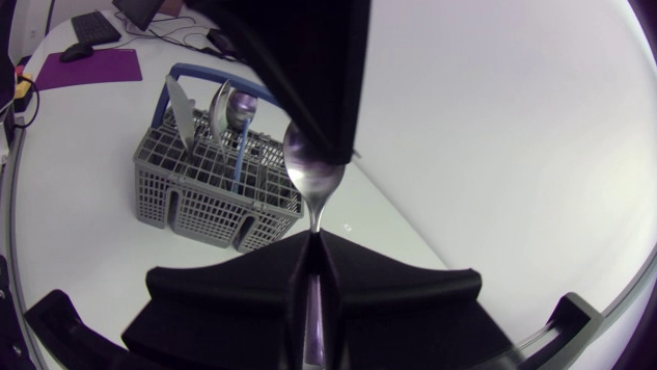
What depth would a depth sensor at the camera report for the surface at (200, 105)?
~20.4 inches.

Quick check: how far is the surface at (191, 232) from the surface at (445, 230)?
~27.2 inches.

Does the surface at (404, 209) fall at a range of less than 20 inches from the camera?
No.

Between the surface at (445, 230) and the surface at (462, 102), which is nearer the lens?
The surface at (462, 102).

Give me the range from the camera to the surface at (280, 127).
~26.5 inches.

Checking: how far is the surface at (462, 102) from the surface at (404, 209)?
~15.1 inches.

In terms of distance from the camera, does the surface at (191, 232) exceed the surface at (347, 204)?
No.

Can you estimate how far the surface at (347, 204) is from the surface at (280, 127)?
~11.8 inches.

